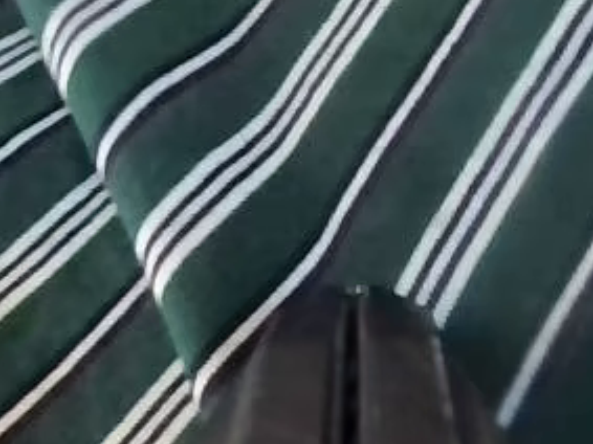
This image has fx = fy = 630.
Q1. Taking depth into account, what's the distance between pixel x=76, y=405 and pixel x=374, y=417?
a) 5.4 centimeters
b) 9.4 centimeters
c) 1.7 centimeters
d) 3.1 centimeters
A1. a)

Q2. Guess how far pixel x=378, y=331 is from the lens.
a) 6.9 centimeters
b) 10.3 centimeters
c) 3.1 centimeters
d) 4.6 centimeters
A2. a)

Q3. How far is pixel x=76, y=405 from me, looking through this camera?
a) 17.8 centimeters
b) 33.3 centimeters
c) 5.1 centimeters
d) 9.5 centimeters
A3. d)

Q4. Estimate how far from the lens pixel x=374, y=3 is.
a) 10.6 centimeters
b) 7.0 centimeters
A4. a)

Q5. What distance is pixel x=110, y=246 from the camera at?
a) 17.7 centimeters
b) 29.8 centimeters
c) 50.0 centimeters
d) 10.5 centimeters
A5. d)

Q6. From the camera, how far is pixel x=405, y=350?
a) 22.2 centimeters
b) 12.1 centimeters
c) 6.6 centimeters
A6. c)

